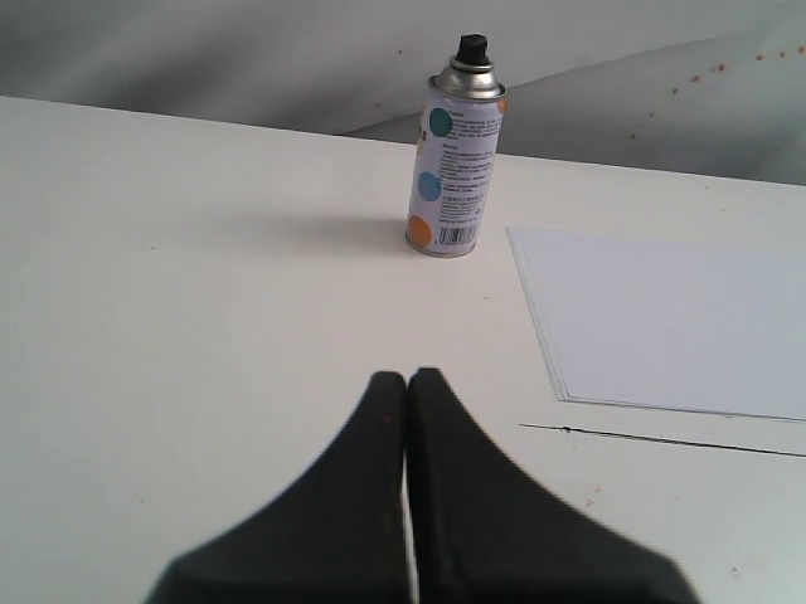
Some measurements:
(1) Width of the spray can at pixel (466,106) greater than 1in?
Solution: yep
